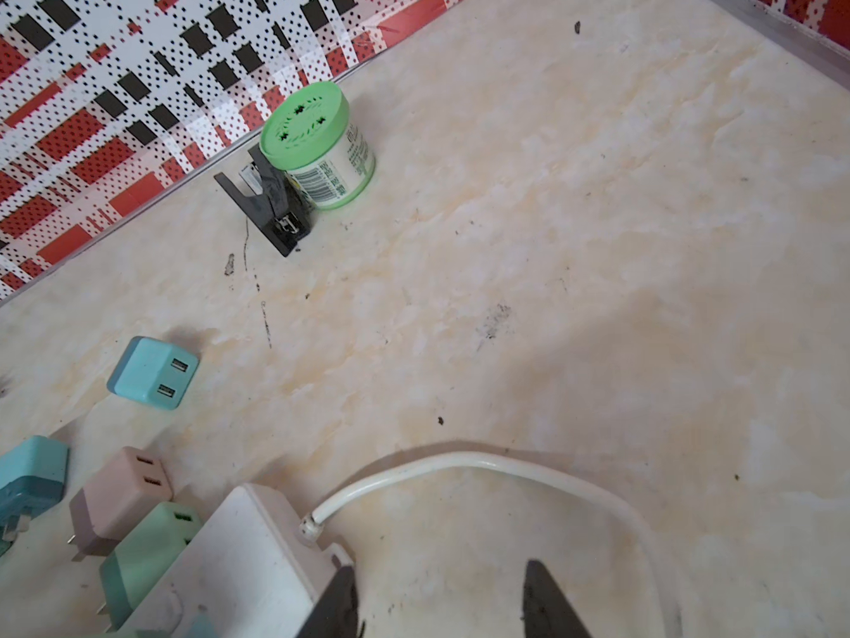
> Suppose the teal adapter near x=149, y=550 gets bumped rightward in the photo. Does that move it toward the centre?
a: no
b: yes
b: yes
> If the camera were level and pointing due north, would the power strip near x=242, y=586 be toward the east or west?
a: east
b: west
b: west
> Would the power strip be cut away before the middle if you cropped the photo bit by bit from its right side?
a: no
b: yes
a: no
